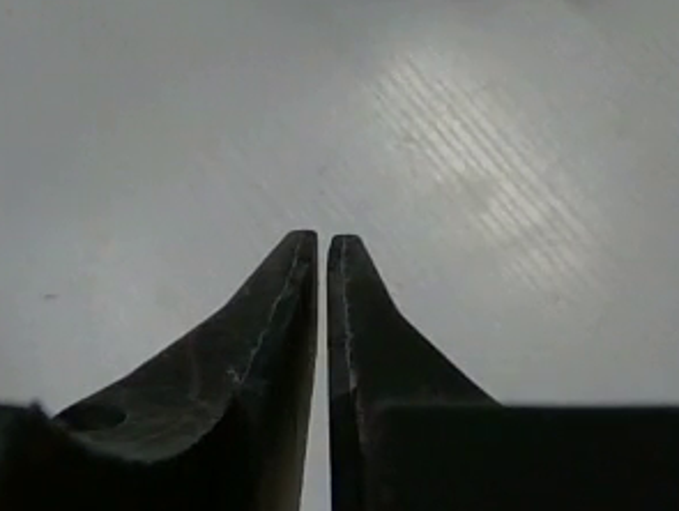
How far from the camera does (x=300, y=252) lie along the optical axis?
136 millimetres

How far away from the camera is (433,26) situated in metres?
0.373

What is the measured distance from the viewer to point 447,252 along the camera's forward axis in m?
0.359

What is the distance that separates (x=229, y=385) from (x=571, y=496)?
0.191ft

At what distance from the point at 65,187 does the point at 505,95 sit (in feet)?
0.677

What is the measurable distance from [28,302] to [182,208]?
86 mm

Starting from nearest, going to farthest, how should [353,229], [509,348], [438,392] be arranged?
1. [438,392]
2. [509,348]
3. [353,229]

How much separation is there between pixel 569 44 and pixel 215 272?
0.175m

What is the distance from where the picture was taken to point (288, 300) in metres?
0.113

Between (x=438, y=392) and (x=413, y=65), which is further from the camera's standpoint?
(x=413, y=65)

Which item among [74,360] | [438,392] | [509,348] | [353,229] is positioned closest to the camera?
[438,392]

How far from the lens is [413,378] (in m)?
0.089

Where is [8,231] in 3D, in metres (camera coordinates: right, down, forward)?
(-0.156, -0.012, 0.429)

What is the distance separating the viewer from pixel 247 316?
108 mm

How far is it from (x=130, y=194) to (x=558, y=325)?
0.196 metres

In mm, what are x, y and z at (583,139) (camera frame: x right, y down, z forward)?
(95, -45, 347)

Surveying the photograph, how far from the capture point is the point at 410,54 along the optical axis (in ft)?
1.231

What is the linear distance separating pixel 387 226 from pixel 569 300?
0.077m

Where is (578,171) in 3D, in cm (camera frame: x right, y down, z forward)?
(9.2, -3.3, 34.6)

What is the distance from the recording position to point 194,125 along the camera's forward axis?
0.404 meters

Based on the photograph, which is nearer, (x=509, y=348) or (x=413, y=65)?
(x=509, y=348)

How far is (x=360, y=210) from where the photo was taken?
14.70 inches

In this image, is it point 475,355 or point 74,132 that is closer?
point 475,355
